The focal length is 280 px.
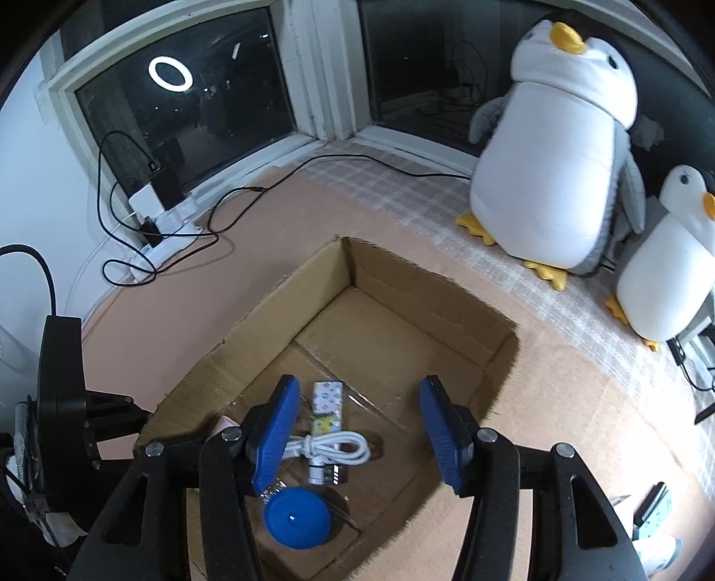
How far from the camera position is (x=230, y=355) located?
7.69 inches

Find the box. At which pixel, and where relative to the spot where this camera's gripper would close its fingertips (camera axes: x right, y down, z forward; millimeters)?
(429, 291), offset (53, -51, 76)

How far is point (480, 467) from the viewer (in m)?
0.064

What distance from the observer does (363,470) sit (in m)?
0.179

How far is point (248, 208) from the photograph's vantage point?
382mm

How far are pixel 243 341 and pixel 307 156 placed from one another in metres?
0.415

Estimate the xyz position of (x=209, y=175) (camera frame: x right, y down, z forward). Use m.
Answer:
(-0.280, -0.253, 0.417)

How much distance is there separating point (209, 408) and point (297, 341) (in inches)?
3.98

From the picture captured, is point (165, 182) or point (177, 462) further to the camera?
point (165, 182)

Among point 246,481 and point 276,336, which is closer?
point 246,481

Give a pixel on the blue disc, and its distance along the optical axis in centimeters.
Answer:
[297,519], 14.6 centimeters

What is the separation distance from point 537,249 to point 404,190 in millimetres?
206

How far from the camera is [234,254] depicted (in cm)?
32.8

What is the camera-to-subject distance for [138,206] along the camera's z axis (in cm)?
29.0

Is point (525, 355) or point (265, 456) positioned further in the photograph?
point (525, 355)

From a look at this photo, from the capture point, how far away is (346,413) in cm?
20.4

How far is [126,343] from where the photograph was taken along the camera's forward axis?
273 mm

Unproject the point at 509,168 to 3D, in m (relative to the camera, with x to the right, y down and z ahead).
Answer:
(0.148, -0.141, 0.216)

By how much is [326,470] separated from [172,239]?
0.371m
